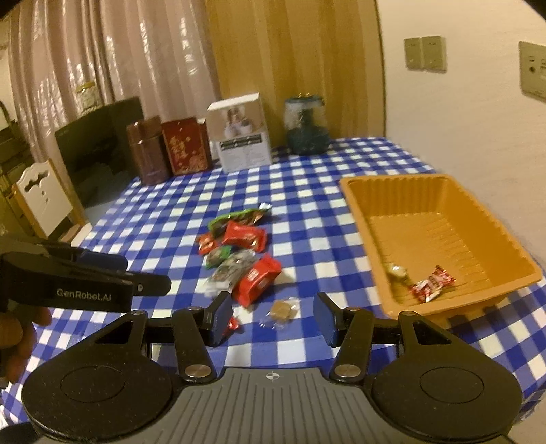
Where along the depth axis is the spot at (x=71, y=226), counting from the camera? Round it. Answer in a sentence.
The camera is 143 cm from the spot at (x=71, y=226).
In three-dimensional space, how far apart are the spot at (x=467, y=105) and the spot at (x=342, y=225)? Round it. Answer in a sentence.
It's about 37 cm.
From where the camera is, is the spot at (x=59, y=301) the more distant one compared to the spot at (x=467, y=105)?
No
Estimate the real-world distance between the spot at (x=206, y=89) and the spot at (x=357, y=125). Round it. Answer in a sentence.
I get 104 cm.
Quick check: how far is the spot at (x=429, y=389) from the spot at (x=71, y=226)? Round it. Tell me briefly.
Straight line: 203 cm.
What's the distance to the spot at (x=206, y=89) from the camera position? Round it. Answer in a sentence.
That's 133 cm.
